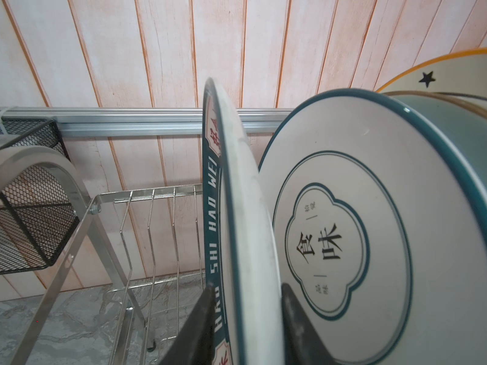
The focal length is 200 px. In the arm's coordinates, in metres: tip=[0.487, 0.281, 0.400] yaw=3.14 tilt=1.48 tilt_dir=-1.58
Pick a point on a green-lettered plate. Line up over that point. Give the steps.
Green-lettered plate: at (240, 221)
Spot straight below the gripper: (250, 296)
Gap right in the image ≈ -0.005 m
Gap up in the image ≈ -0.002 m
Image right, in the arm's axes = (cos(yaw), sin(yaw)) = (cos(3.14), sin(3.14)) = (-1.000, 0.002)
Image up, in the arm's axes = (-sin(yaw), cos(yaw)) = (-0.002, -1.000)
Move = gap right * image right + gap up * image up = -0.005 * (-1.000, 0.002) + (-0.002) * (-0.002, -1.000) = (0.005, 0.002) m
Target = tip + move = (0.487, 0.281) + (0.005, 0.002) = (0.492, 0.283) m
Distance to move = sqrt(0.005^2 + 0.002^2) = 0.005 m
Already lined up (within 0.02 m)? 0.005 < 0.02, so yes
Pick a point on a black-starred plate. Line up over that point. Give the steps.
Black-starred plate: at (474, 79)
Spot straight below the gripper: (250, 296)
Gap right in the image ≈ 0.147 m
Gap up in the image ≈ 0.093 m
Image right, in the arm's axes = (cos(yaw), sin(yaw)) = (cos(3.14), sin(3.14)) = (-1.000, 0.002)
Image up, in the arm's axes = (-sin(yaw), cos(yaw)) = (-0.002, -1.000)
Move = gap right * image right + gap up * image up = 0.147 * (-1.000, 0.002) + 0.093 * (-0.002, -1.000) = (-0.147, -0.093) m
Target = tip + move = (0.487, 0.281) + (-0.147, -0.093) = (0.340, 0.188) m
Distance to move = sqrt((-0.147)^2 + (-0.093)^2) = 0.174 m
Already lined up (within 0.02 m)? 0.174 >= 0.02, so no
